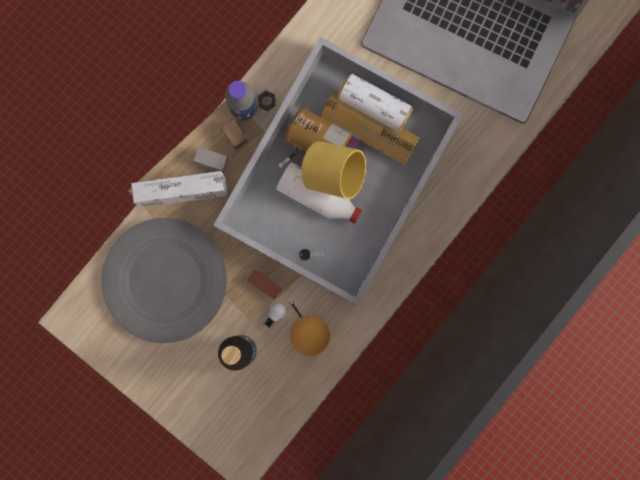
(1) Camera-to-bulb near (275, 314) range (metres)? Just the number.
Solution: 1.90
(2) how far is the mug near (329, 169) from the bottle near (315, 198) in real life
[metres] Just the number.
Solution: 0.11
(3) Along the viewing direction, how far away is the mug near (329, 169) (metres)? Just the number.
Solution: 1.78
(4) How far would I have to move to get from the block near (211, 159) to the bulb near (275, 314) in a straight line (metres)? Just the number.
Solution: 0.31
